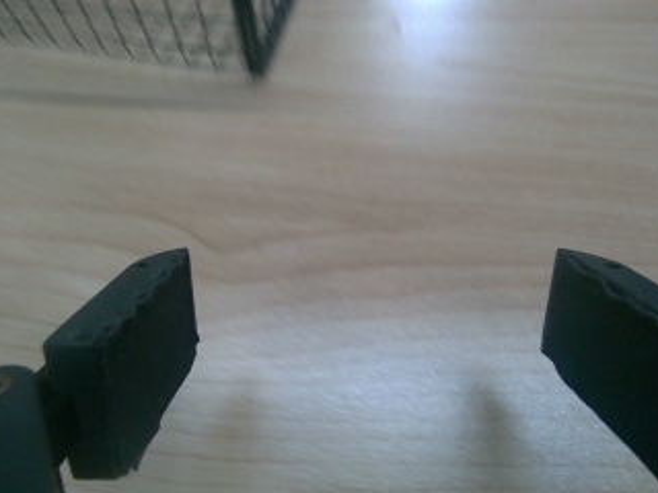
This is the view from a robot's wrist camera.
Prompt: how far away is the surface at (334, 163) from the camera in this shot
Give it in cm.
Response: 16.6 cm

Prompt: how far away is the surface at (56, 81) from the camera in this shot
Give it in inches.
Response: 7.8 in

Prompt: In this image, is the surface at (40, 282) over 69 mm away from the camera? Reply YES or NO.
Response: YES

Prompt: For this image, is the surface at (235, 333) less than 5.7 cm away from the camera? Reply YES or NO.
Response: NO

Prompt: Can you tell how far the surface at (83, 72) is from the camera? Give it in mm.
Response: 201 mm

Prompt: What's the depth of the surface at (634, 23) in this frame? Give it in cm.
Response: 21.0 cm

